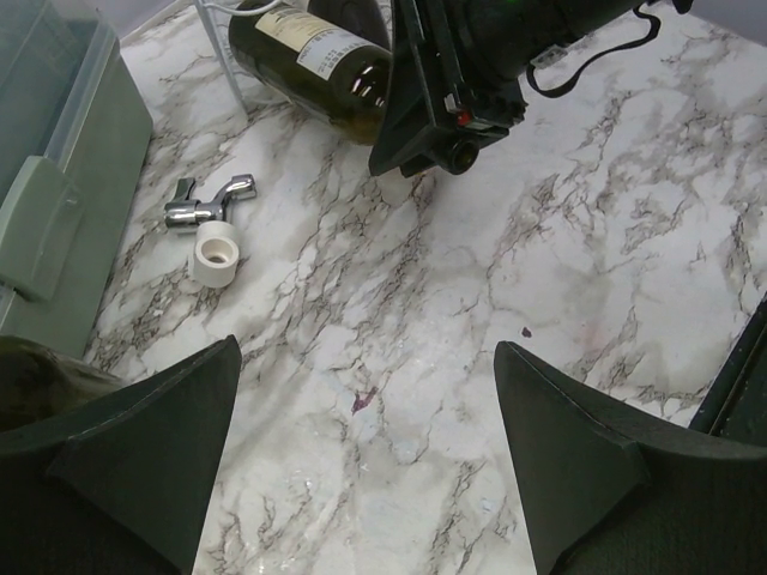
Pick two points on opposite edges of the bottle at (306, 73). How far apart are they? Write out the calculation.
Actual size ≈ 6.6 cm
Endpoints: (293, 101), (329, 24)
Size in the image = √((329 − 293)² + (101 − 24)²) = 85 px
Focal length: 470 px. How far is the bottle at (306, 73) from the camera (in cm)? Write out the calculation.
Depth = focal length × actual size / size in the image = 470 × 6.6 / 85 = 36.5 cm
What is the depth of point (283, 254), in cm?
43.3
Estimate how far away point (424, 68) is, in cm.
28.2
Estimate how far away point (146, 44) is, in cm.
55.2
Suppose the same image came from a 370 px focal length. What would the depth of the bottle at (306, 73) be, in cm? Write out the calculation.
Depth = focal length × actual size / size in the image = 370 × 6.6 / 85 = 28.7 cm
